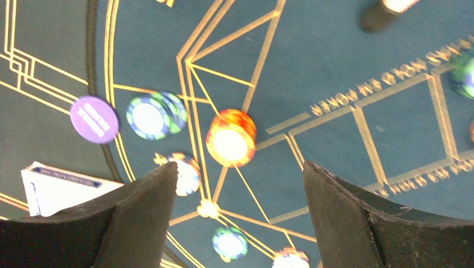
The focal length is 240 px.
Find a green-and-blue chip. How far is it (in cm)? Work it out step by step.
Pixel: (148, 118)
Edges: (126, 117), (170, 117)
Apparent size = 170 − 126 = 44 px
Real size ≈ 4.1 cm
Distance from the camera = focal length × real size ÷ apparent size = 240 × 4.1 ÷ 44 = 22.4 cm
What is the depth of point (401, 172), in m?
0.231
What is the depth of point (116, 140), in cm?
24.7
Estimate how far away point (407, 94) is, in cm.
20.2
